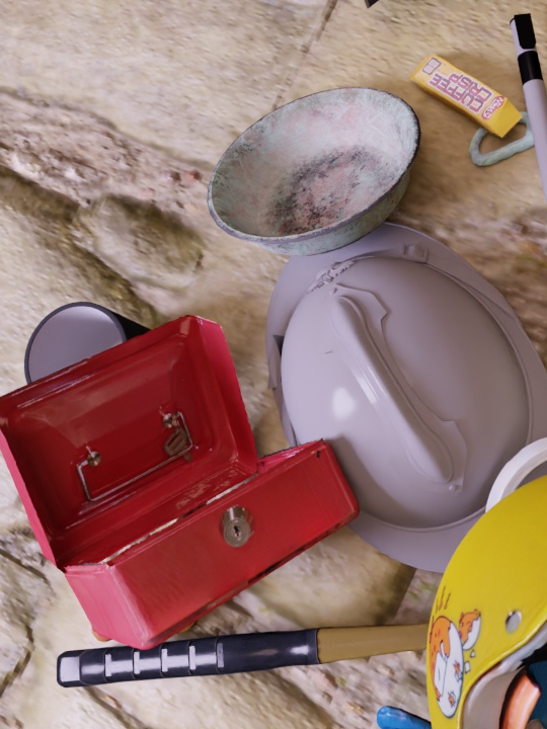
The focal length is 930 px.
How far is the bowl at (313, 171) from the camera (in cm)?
65.6
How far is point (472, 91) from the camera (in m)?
0.660
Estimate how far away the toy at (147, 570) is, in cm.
66.0
